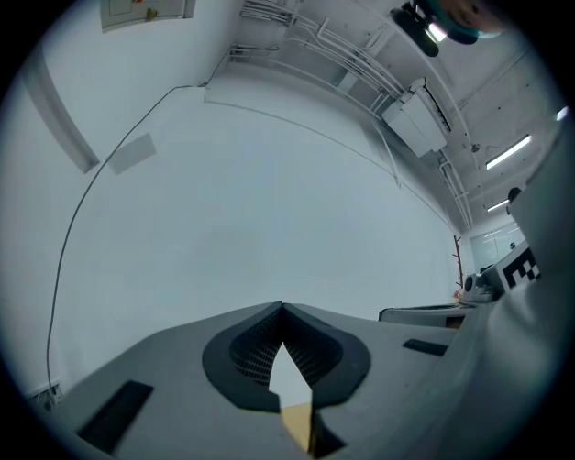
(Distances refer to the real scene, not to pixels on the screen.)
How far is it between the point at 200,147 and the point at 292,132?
0.50 meters

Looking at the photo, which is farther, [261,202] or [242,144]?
[242,144]

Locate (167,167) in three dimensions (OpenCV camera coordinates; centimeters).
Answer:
(-44.6, -23.7, 39.2)

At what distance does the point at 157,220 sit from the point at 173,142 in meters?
0.36

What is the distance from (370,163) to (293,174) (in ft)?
2.48

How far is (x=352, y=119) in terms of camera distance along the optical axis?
1.16m

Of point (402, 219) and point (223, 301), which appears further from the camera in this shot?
point (402, 219)

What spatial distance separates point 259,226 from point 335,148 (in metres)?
0.74

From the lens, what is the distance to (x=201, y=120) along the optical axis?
51.2 cm

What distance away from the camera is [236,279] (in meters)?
0.38

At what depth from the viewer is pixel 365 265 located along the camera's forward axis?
57.7cm

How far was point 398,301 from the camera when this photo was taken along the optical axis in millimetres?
598

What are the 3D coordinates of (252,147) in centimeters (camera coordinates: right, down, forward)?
(-15.5, -37.0, 56.0)

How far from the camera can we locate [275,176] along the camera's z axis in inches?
21.72

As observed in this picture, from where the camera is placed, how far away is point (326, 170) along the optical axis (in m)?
0.68

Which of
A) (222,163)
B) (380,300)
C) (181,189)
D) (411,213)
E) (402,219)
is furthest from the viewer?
(411,213)

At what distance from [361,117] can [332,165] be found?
132.5cm

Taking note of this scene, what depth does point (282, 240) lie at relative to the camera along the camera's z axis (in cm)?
47.2

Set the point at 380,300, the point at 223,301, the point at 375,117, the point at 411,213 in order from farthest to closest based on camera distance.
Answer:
the point at 375,117 → the point at 411,213 → the point at 380,300 → the point at 223,301

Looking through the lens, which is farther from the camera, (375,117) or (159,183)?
(375,117)

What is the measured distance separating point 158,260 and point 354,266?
708mm

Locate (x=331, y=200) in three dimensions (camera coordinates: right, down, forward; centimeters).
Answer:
(20.6, -14.0, 62.5)

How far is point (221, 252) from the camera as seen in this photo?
1.266ft
